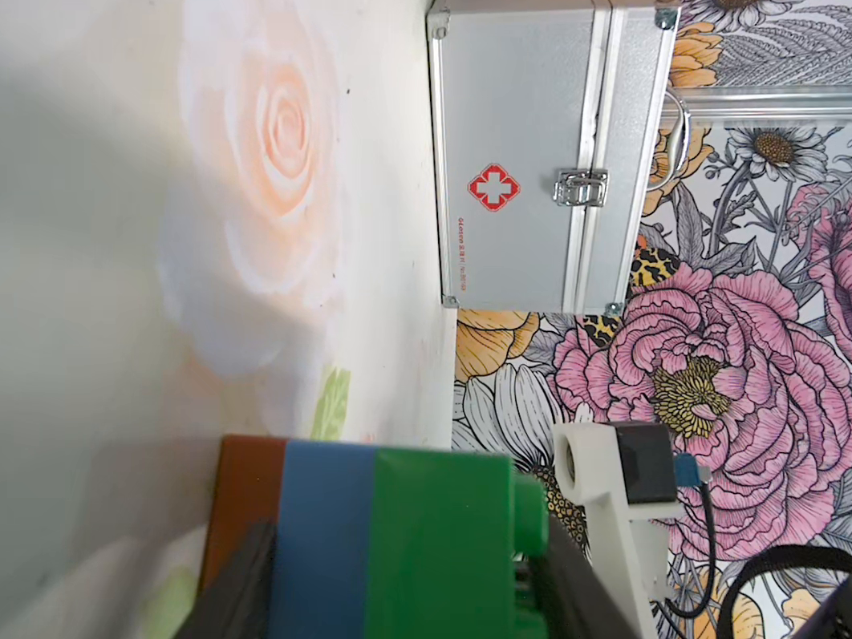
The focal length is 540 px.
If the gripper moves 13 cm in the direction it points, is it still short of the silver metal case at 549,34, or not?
Yes

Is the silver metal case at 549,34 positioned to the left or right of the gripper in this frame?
Right

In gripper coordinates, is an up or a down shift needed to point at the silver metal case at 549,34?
Up

